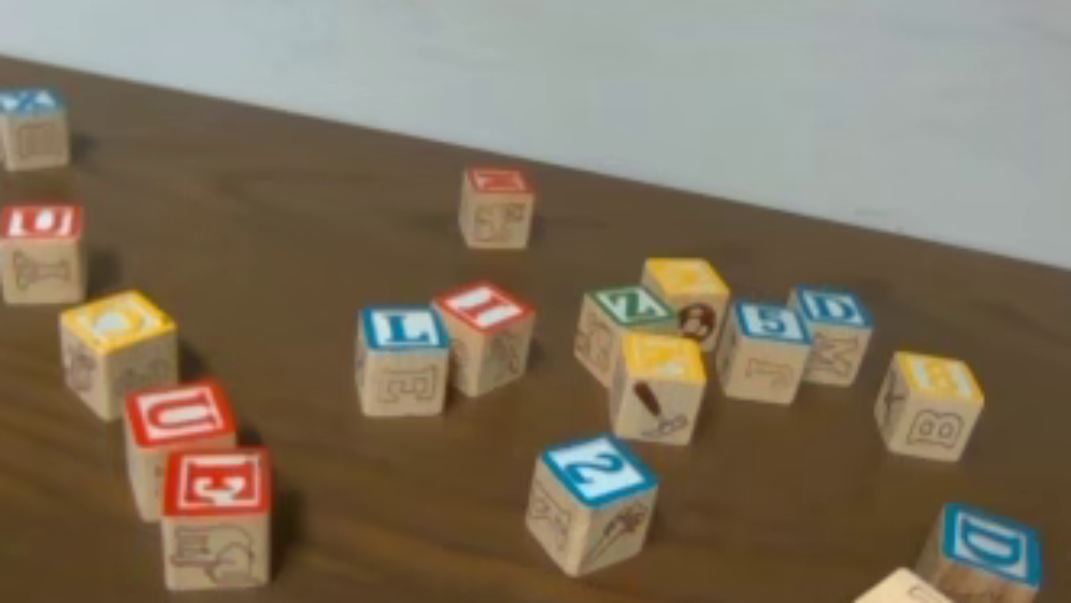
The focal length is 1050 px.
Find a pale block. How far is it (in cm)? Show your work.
Pixel: (927, 401)
Edges: (879, 399), (978, 415)
Apparent size = sqrt((978 - 879)**2 + (415 - 399)**2) = 100 px
Physical size ~ 3.8 cm
Depth = focal length * physical size / apparent size = 1050 * 3.8 / 100 = 39.9 cm
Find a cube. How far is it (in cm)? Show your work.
Pixel: (117, 336)
Edges: (66, 370), (177, 337)
Apparent size = sqrt((177 - 66)**2 + (370 - 337)**2) = 116 px
Physical size ~ 4.1 cm
Depth = focal length * physical size / apparent size = 1050 * 4.1 / 116 = 37.1 cm
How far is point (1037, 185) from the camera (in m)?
0.58
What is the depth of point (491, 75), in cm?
60.1
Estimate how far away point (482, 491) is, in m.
0.37
